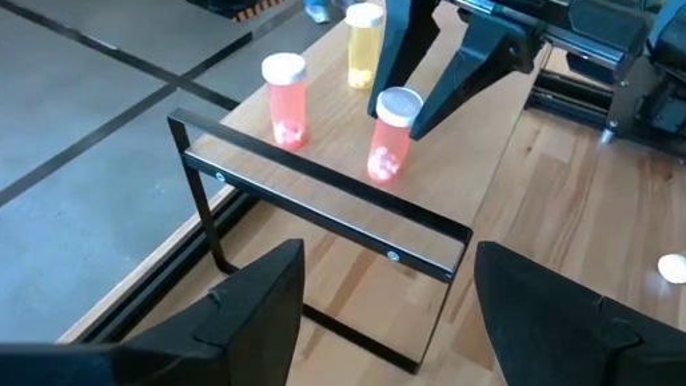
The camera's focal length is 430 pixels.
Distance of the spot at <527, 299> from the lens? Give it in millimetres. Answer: 80 millimetres, roughly.
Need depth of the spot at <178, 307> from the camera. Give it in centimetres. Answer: Approximately 38.5 centimetres.
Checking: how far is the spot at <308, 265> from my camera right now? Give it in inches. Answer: 16.3 inches.
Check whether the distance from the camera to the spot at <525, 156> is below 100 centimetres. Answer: Yep.
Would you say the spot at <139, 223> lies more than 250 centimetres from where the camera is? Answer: Nope.
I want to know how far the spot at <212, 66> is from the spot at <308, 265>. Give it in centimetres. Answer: I get 190.2 centimetres.
